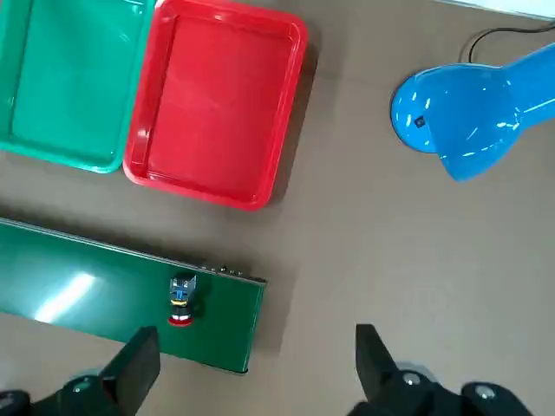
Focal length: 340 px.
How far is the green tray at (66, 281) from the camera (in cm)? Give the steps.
Real size ≈ 15.3 cm
Opposite edges: (113, 338), (133, 252)
Apparent size = √((133 - 113)² + (338 - 252)²) = 88 px
Distance from the camera = focal length × real size / apparent size = 340 × 15.3 / 88 = 59.1 cm
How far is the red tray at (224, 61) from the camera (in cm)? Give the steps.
Real size ≈ 25.7 cm
Opposite edges: (141, 83), (288, 116)
Apparent size = √((288 - 141)² + (116 - 83)²) = 151 px
Distance from the camera = focal length × real size / apparent size = 340 × 25.7 / 151 = 57.9 cm
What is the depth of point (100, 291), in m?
0.556
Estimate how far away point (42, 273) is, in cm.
55.7
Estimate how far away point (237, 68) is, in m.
0.583
